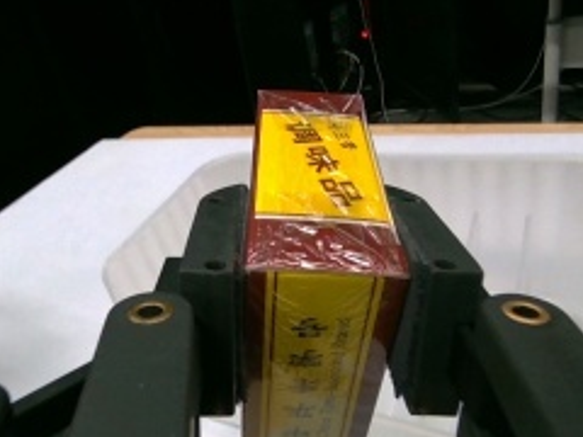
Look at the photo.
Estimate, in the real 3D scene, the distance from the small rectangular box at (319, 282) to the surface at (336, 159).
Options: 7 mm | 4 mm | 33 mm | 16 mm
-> 33 mm
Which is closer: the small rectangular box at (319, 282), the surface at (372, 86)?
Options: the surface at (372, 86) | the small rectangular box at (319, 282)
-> the small rectangular box at (319, 282)
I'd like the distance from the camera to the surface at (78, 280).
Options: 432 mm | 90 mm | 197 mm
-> 432 mm
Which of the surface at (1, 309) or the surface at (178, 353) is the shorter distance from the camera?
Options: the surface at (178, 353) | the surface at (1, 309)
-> the surface at (178, 353)
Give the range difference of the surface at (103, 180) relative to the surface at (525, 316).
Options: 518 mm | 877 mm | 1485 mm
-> 518 mm
